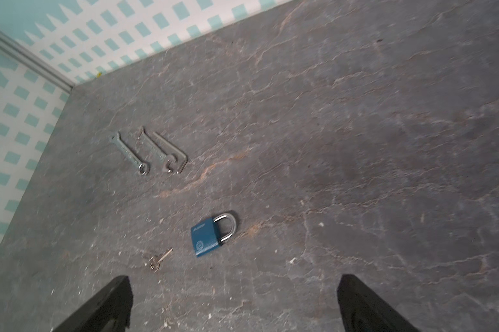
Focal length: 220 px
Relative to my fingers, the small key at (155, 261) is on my left.
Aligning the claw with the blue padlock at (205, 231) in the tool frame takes 1.4 in left and 4.0 in down.
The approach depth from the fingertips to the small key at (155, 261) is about 6.3 in.
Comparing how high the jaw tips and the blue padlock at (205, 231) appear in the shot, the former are lower.
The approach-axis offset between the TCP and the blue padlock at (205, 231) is 5.9 in.
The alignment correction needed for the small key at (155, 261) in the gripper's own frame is 4.4 in left and 6.4 in down.
